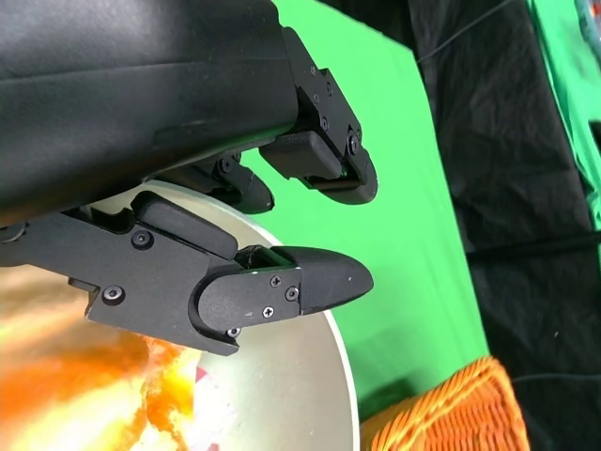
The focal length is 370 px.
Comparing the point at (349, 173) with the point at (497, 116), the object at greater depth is the point at (497, 116).
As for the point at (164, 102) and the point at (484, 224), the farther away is the point at (484, 224).
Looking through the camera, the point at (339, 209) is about 0.339 m away.
